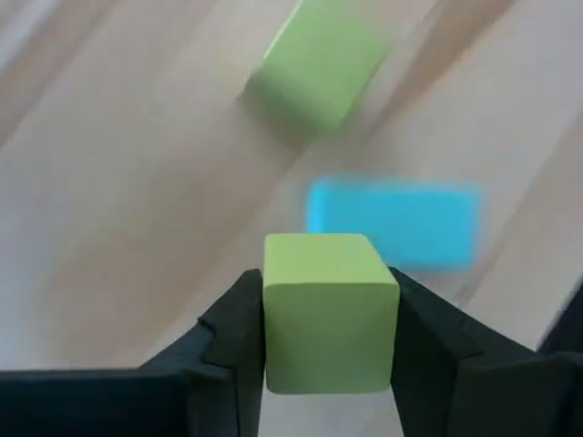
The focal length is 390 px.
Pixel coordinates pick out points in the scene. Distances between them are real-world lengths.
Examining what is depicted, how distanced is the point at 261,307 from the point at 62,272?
7.7 cm

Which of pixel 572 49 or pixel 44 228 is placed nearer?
pixel 44 228

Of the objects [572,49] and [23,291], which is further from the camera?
[572,49]

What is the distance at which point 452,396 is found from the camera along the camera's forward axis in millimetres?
64

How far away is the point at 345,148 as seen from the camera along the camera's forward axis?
148 mm

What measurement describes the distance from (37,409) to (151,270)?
0.330 feet

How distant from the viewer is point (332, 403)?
15.6cm

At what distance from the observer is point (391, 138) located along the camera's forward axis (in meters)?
0.152

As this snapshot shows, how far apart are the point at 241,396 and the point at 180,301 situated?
0.071 meters

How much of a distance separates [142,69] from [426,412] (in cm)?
12.4

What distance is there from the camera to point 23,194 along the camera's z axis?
12.0 centimetres

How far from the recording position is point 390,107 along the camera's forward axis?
5.94 inches

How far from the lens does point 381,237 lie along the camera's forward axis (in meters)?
0.132

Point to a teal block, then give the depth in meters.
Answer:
[392, 223], 0.132 meters

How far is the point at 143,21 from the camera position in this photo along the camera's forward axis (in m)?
0.125

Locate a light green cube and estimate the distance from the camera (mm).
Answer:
(328, 312), 84 mm

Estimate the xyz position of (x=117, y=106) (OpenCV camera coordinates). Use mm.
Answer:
(-56, -36, 125)

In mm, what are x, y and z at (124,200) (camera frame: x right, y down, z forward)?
(-55, -6, 128)

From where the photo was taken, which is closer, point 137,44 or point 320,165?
point 137,44
